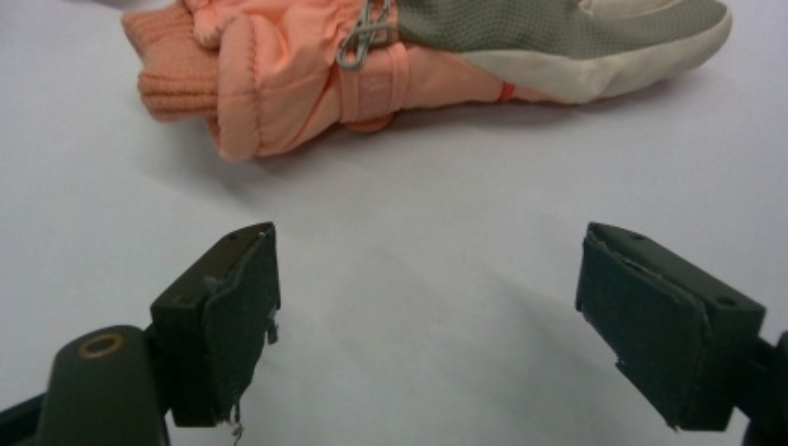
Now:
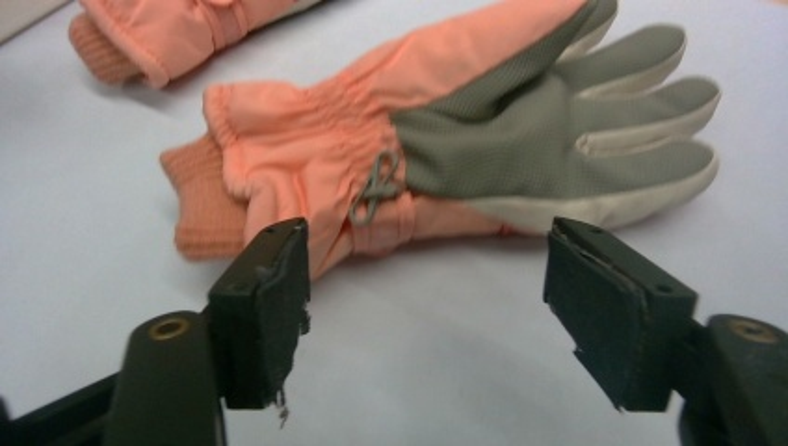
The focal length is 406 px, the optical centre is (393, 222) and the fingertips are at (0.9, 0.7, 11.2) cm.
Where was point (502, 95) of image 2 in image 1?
out of view
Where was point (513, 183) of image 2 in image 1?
[514, 33]
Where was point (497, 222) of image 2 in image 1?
[498, 81]
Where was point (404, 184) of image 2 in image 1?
[396, 29]
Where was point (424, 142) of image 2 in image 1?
out of view
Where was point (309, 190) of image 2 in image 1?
[290, 32]
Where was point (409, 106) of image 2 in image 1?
out of view
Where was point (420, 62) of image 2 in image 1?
out of view
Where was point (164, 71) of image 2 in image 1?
out of view
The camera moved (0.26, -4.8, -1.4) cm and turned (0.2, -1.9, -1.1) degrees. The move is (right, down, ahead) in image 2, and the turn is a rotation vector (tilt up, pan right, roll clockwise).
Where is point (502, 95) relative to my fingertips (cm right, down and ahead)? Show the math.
In image 1: out of view, so can't triangulate
Estimated depth: about 15.8 cm
Right of the camera = (x - centre x) * depth / focal length = (502 - 393) * 15.8 / 406 = 4.2 cm
Down from the camera = (y - centre y) * depth / focal length = (95 - 222) * 15.8 / 406 = -4.9 cm
From the fingertips = (right, down, depth) - fingertips = (4.2, -4.9, 15.8) - (0.9, 0.7, 11.2) = (3.3, -5.6, 4.6) cm
Between the fingers? no
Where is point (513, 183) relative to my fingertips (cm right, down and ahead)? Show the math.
In image 1: (514, 33)
Lens distortion: small
Without the rotation = (514, 33) rotated by (-0.2, 1.9, 1.1) degrees = (532, 35)
Shift in y = 35 - 183 = -148 px
Pixels from centre = 35 - 222 = -187 px
Depth = (focal length * move down - pixels from centre * move ahead) / shift = (406 * (-4.8) - (-187) * (-1.4)) / (-148) = (-1948.8 - 261.8) / (-148) = -2210.6 / (-148) = 14.9 cm
Right of the camera = (x - centre x) * depth / focal length = (513 - 393) * 14.9 / 406 = 4.4 cm
Down from the camera = (y - centre y) * depth / focal length = (183 - 222) * 14.9 / 406 = -1.4 cm
From the fingertips = (right, down, depth) - fingertips = (4.4, -1.4, 14.9) - (0.9, 0.7, 11.2) = (3.5, -2.1, 3.7) cm
Between the fingers? no
